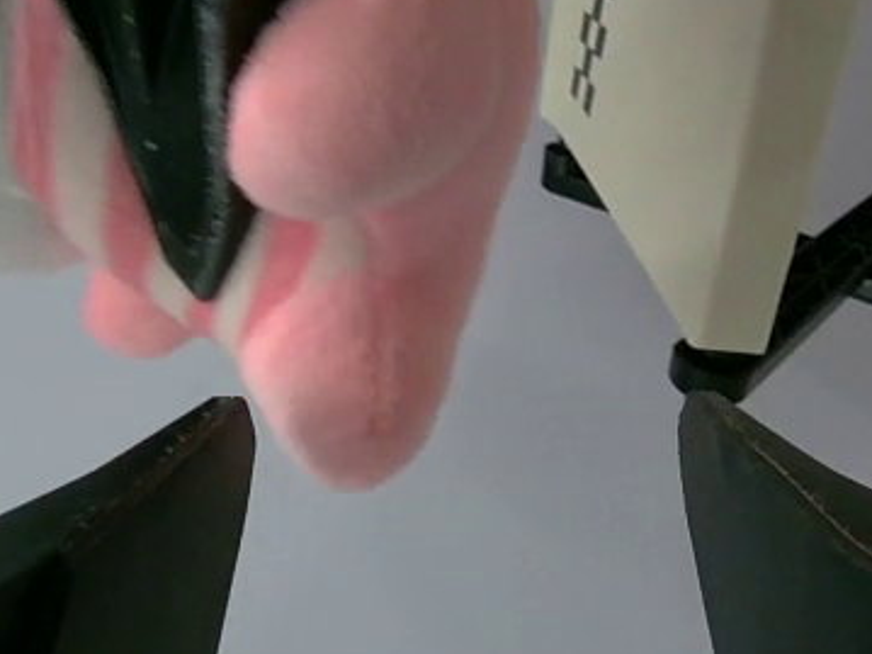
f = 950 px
**Question:** I need the distance from the fingertips to the checkered top board at (737, 32). No need to be exact. Tell me briefly.
**Answer:** Looks like 15 centimeters.

**Question:** Need depth of the pink toy at (384, 203) from the camera. No need to be exact. Tell me briefly.
**Answer:** 13 centimeters, roughly.

**Question:** how far sideways is the pink toy at (384, 203) from the tool tip
No need to be exact. Reply in plain English.
**Answer:** 1 centimeter to the left to line up with the pink toy at (384, 203).

